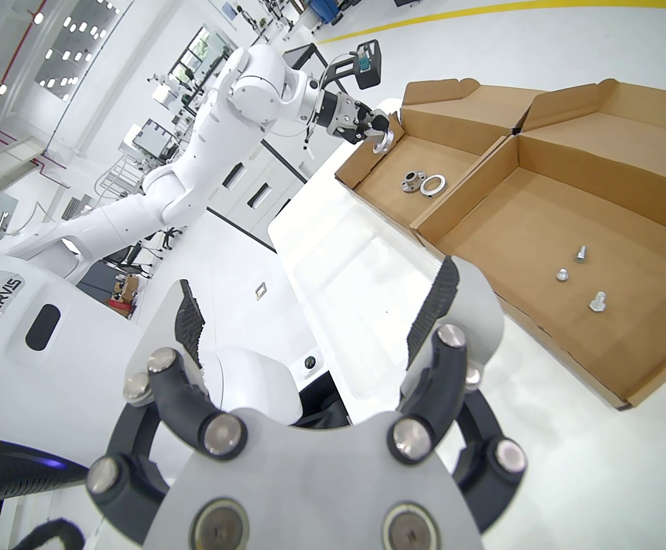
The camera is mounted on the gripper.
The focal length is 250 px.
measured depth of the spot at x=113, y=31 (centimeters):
407.3
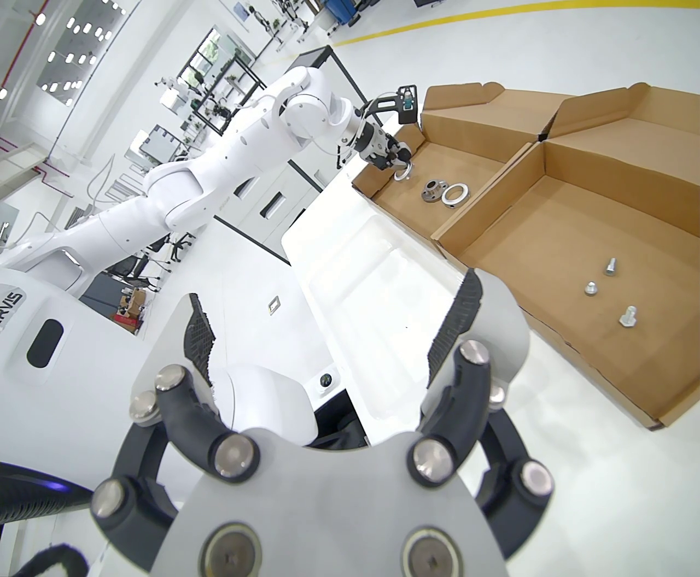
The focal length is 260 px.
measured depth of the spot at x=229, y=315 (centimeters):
267.1
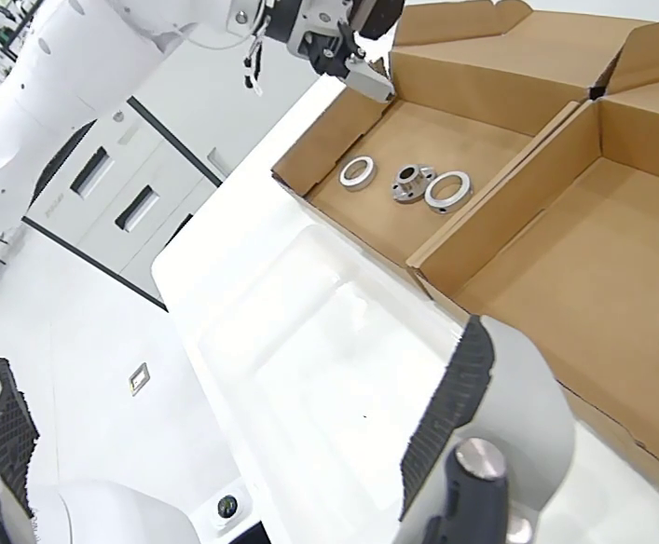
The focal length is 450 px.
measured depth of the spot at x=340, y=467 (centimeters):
43.2
